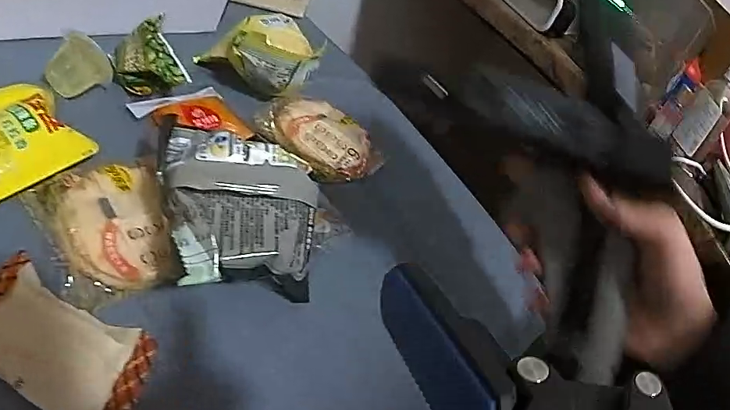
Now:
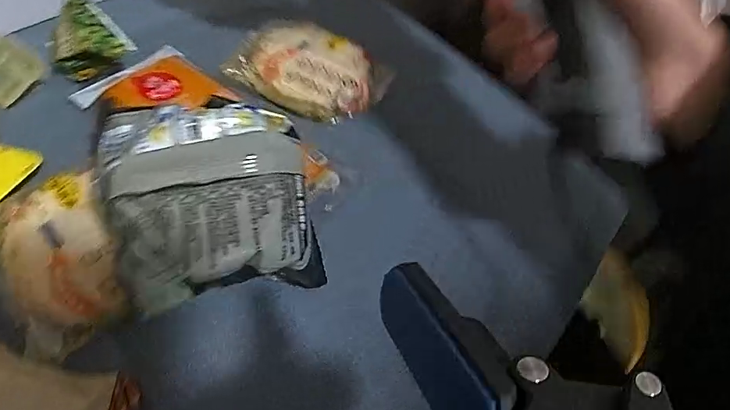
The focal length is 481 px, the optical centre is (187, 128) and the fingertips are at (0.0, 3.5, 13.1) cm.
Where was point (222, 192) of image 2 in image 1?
[256, 205]
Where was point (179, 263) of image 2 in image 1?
[215, 250]
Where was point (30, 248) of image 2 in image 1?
[87, 213]
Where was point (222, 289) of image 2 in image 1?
[233, 282]
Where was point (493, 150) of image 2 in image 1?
[458, 235]
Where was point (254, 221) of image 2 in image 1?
[276, 232]
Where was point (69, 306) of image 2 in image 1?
[114, 266]
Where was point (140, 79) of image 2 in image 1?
[188, 107]
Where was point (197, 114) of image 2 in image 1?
[248, 143]
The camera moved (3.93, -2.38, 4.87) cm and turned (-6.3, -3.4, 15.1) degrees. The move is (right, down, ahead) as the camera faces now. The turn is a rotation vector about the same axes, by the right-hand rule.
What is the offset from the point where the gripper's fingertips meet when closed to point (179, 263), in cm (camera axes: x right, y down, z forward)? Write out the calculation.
In image 1: (215, 250)
Lens distortion: small
With the camera's turn undone = (215, 250) rotated by (6.3, 3.4, -15.1) degrees = (266, 181)
Parallax in x = 266 - 179 = 87 px
Pixels from centre = 266 - 187 = 79 px
Depth = (focal length × move right - pixels from centre × move ahead) / parallax = (481 × 3.93 - 79 × 4.87) / 87 = (1890.33 - 384.73) / 87 = 1505.6 / 87 = 17.3 cm
Right of the camera ≈ -0.3 cm
Down from the camera ≈ 5.0 cm
Offset = (right, down, depth) - fingertips = (-0.3, 5.0, 17.3) - (0.0, 3.5, 13.1) = (-0.3, 1.5, 4.2) cm
Would closing now pinch that exact spot? no
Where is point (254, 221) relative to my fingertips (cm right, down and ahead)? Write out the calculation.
In image 1: (276, 232)
Lens distortion: small
With the camera's turn undone = (276, 232) rotated by (6.3, 3.4, -15.1) degrees = (321, 149)
Parallax in y = 149 - 221 = -72 px
Pixels from centre = 149 - 128 = 21 px
Depth = (focal length × move down - pixels from centre × move ahead) / parallax = (481 × (-2.38) - 21 × 4.87) / (-72) = (-1144.78 - 102.27) / (-72) = -1247.05 / (-72) = 17.3 cm
Right of the camera = (x - centre x) × depth / focal length = (254 - 187) × 17.3 / 481 = 2.4 cm
Down from the camera = (y - centre y) × depth / focal length = (221 - 128) × 17.3 / 481 = 3.3 cm
Offset = (right, down, depth) - fingertips = (2.4, 3.3, 17.3) - (0.0, 3.5, 13.1) = (2.4, -0.2, 4.2) cm
Would closing now pinch that exact spot? no
